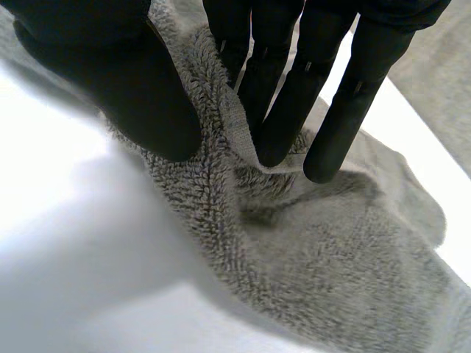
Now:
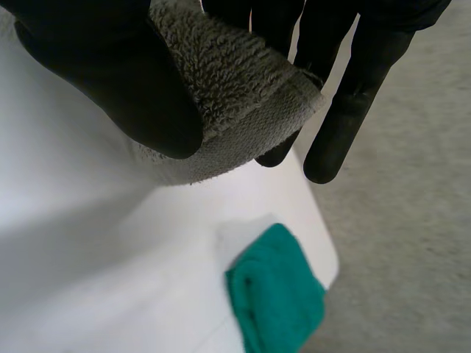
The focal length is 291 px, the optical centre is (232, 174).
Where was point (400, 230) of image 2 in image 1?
out of view
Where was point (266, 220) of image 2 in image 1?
out of view
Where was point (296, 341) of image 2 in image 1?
out of view
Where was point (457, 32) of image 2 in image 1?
out of view
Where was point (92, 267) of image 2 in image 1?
out of view
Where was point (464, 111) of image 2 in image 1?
out of view
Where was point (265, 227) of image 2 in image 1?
out of view
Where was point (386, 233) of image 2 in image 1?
out of view
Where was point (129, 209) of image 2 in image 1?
out of view
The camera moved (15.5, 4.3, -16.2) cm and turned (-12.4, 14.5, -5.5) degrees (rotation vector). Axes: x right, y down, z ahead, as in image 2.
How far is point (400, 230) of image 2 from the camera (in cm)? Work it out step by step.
In image 1: out of view, so can't triangulate
Depth ≈ 66.3 cm
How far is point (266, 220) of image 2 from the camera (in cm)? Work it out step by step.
In image 1: out of view, so can't triangulate
Depth ≈ 56.5 cm
